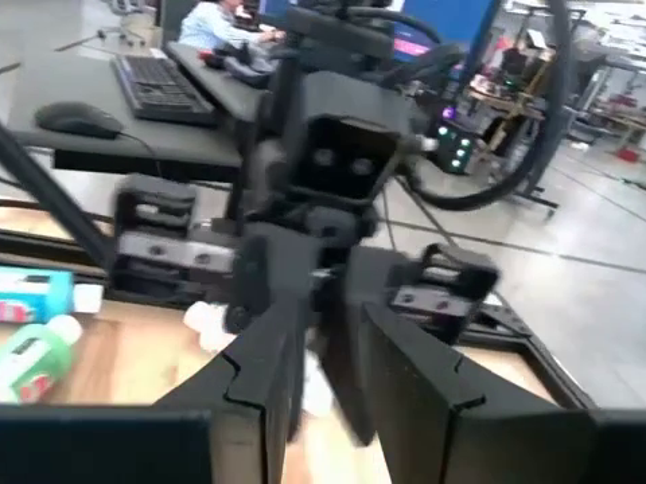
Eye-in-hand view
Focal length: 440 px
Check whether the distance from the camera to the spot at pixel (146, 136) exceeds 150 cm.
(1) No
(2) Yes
1
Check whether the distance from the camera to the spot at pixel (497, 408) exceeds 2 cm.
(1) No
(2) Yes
2
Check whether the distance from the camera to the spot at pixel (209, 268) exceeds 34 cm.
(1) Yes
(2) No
2
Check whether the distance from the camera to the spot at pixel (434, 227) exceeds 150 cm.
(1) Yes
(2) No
1
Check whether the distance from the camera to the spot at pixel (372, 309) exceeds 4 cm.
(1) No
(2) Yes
2
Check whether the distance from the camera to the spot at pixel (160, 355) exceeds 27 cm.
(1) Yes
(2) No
1
